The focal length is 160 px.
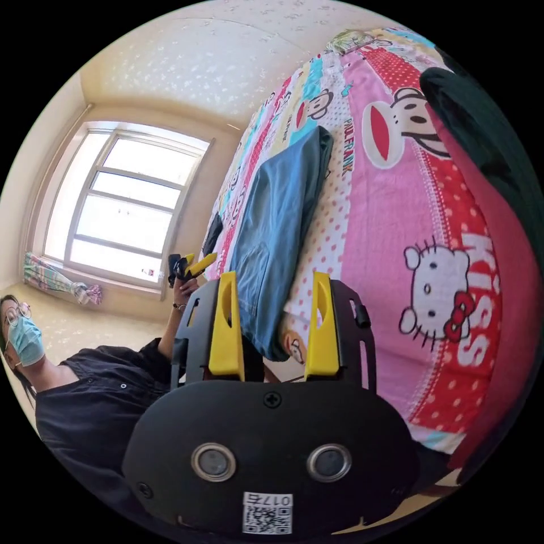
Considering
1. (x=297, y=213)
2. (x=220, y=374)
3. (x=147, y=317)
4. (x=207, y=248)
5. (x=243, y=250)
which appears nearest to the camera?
(x=220, y=374)

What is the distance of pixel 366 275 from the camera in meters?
0.137

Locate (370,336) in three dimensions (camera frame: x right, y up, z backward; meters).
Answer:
(0.052, -0.031, -0.070)

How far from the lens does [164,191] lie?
1.317 m

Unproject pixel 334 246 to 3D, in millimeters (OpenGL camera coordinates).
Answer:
(77, 36, -179)

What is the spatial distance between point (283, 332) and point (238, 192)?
63.8 cm

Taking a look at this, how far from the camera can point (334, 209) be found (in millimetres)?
194

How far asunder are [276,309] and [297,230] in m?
0.116

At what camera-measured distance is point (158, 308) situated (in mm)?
1336

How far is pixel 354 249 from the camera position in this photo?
15.5cm

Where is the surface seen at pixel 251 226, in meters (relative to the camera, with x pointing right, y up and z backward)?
(-0.042, 0.118, -0.357)

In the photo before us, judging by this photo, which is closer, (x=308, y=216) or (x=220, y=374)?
(x=220, y=374)

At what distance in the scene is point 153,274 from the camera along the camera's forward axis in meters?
1.335

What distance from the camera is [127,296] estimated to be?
1148 mm

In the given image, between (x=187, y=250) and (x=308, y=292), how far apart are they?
151.4 centimetres

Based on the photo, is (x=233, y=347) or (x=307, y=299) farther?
(x=307, y=299)

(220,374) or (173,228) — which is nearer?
(220,374)

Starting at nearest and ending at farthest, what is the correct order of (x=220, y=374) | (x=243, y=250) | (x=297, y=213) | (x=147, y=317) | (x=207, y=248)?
1. (x=220, y=374)
2. (x=297, y=213)
3. (x=243, y=250)
4. (x=207, y=248)
5. (x=147, y=317)

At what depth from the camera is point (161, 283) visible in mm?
1345

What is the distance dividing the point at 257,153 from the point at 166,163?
1498 mm

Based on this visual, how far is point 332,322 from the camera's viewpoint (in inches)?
3.01

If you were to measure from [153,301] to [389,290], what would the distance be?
1731mm

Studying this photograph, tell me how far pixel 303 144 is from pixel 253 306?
31.0 centimetres
